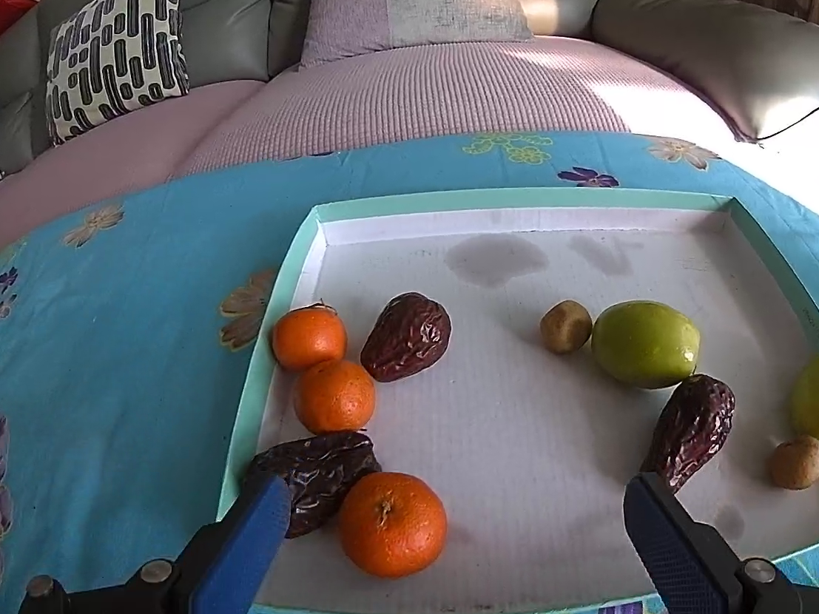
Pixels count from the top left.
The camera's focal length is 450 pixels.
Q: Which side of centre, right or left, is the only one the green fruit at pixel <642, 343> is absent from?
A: left
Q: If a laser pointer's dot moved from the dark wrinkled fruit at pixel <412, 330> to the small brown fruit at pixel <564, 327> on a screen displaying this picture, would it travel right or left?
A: right
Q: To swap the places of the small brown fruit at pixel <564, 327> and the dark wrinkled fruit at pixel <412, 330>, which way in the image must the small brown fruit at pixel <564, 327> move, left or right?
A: left
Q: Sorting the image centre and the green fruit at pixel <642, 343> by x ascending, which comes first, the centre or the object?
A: the centre
